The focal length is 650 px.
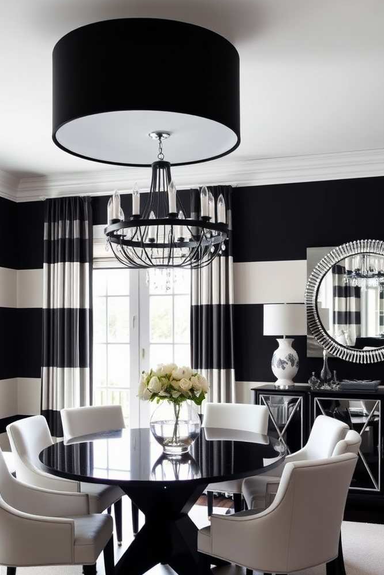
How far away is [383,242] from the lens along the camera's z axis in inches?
210

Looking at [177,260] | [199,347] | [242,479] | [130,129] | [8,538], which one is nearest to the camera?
[8,538]

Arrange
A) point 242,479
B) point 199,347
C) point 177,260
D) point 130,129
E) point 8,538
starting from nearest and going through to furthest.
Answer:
point 8,538 < point 130,129 < point 242,479 < point 177,260 < point 199,347

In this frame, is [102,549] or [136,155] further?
[136,155]

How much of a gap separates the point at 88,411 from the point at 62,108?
7.40ft

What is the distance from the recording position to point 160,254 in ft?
15.7

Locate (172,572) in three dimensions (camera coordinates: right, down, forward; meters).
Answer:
(-0.11, 1.63, 3.60)

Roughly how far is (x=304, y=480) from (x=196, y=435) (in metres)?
0.91

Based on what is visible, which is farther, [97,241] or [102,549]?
[97,241]

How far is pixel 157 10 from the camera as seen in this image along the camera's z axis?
3.01 meters

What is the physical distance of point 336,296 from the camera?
5.41 meters

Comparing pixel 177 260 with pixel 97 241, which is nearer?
pixel 177 260

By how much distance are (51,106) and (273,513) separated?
2.89 meters

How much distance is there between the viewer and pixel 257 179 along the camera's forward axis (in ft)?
18.7

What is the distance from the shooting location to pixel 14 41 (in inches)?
129

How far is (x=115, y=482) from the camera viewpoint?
9.27 feet

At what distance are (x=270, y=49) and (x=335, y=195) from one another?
2307 mm

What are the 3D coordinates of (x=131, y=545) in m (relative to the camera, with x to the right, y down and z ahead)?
(-0.32, 1.37, 3.37)

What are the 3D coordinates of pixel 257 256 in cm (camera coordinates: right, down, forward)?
(56, -26, 571)

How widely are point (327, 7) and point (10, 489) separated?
271cm

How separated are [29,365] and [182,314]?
1.59 meters

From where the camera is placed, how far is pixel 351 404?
16.2 feet

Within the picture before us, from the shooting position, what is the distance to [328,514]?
282 cm
